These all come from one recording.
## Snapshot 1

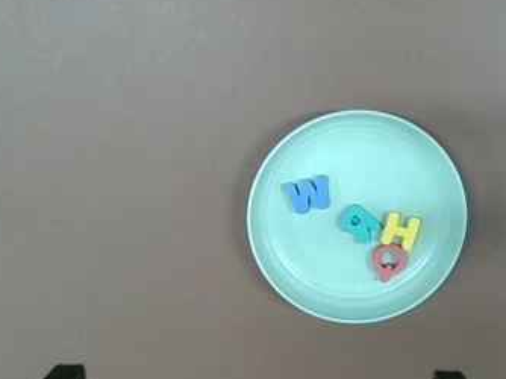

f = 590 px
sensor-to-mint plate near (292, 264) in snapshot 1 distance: 56.3 cm.
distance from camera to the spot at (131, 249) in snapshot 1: 58.0 cm.
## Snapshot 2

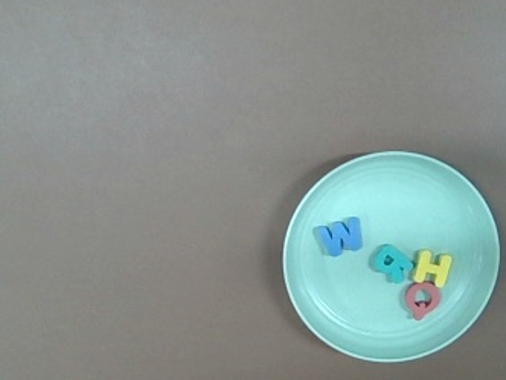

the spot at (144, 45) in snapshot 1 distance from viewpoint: 53.8 cm.
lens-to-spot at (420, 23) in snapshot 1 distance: 51.5 cm.
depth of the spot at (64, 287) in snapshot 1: 59.3 cm.
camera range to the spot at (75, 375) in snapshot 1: 14.8 cm.
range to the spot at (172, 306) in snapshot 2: 58.1 cm.
